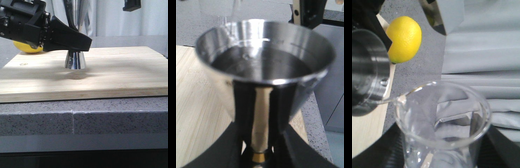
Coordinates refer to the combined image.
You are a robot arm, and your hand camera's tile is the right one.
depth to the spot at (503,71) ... 63.4cm
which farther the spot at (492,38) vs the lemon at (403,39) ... the spot at (492,38)
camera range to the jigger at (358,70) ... 11.0cm
